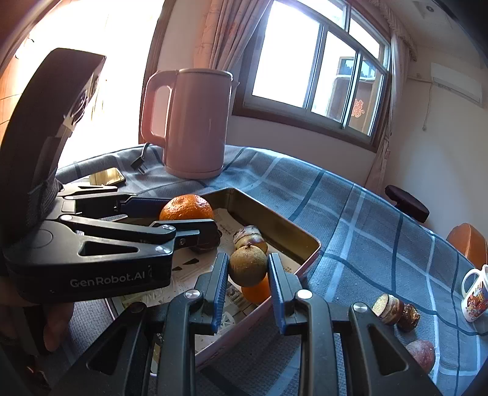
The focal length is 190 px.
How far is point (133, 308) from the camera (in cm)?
6.4
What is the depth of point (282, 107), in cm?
118.0
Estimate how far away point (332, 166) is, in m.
1.634
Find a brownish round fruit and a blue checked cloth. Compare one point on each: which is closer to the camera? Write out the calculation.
Brownish round fruit: pixel (248, 268), depth: about 10.8 cm
Blue checked cloth: pixel (375, 250), depth: about 26.2 cm
Compare the depths: 10.8 < 26.2
Answer: brownish round fruit
